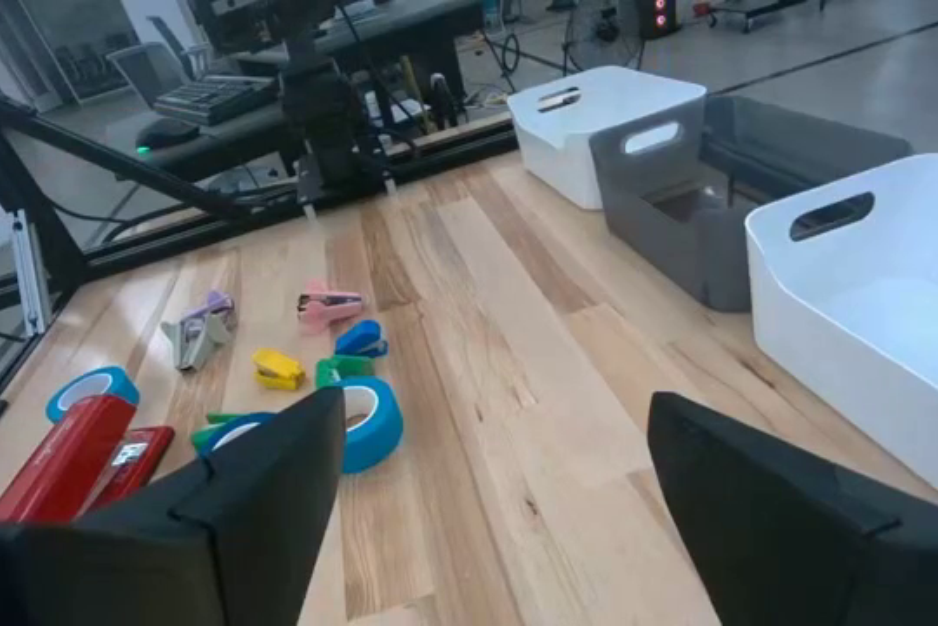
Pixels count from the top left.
Of the blue tape roll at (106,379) and the white bin at (879,289), which one is farther from the gripper's fingertips?
the blue tape roll

State whether the pink staple remover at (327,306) lies to the right or left of the blue tape roll as seen in the image.
right

